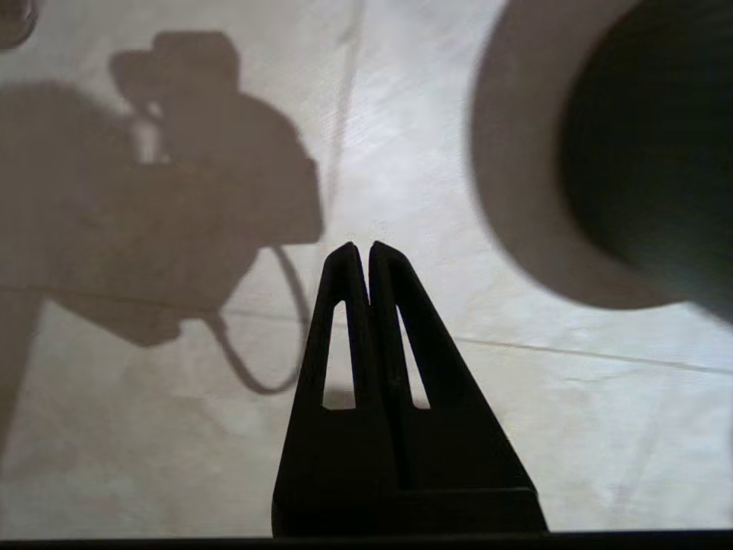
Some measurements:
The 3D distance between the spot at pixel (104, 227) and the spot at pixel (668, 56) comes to 14 in.
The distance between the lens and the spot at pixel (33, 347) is 13 in.
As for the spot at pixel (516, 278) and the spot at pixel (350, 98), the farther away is the spot at pixel (516, 278).
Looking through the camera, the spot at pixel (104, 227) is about 13 in away.
